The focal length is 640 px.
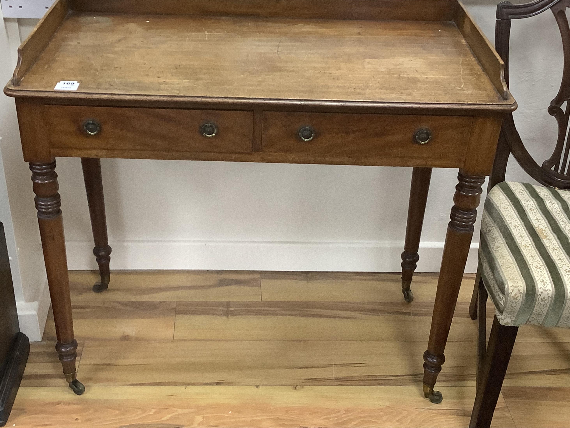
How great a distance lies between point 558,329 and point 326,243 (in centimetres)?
75

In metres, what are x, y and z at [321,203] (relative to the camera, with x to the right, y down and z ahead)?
(0.11, -0.03, 2.03)

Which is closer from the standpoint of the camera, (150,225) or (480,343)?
(480,343)

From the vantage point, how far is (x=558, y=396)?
180 centimetres

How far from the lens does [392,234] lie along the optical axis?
6.95 feet

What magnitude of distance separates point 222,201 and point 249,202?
84 mm

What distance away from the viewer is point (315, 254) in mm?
2140

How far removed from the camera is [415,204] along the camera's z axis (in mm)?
1917

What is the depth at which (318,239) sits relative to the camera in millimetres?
2112

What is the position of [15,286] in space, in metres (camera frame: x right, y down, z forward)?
(-0.76, 0.21, 1.75)

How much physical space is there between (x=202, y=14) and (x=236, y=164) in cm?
50

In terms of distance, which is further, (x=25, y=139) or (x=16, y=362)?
(x=16, y=362)

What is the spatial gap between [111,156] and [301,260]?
38.4 inches

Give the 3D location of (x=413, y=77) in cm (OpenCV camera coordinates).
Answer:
(27, -29, 134)

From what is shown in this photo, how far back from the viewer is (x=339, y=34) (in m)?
1.53

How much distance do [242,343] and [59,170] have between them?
76cm

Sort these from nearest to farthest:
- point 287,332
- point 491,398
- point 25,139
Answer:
point 25,139 < point 491,398 < point 287,332

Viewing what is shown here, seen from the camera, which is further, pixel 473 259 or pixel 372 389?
pixel 473 259

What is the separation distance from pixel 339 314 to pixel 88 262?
2.78ft

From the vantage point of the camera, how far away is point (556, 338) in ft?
6.54

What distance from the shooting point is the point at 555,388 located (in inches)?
71.8

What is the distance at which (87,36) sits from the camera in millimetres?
1437

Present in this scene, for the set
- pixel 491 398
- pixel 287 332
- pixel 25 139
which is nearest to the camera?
pixel 25 139
